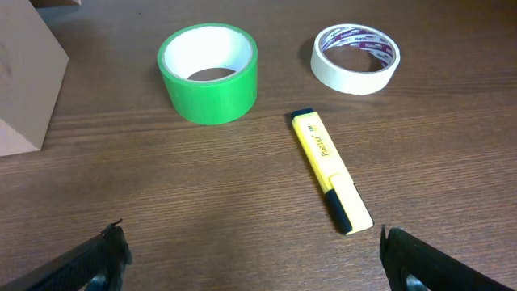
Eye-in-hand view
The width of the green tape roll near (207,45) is 8.1 centimetres.
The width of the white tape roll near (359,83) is 8.4 centimetres.
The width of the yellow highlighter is 2.4 centimetres.
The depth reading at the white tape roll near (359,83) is 26.3 centimetres.
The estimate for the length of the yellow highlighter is 11.5 centimetres.
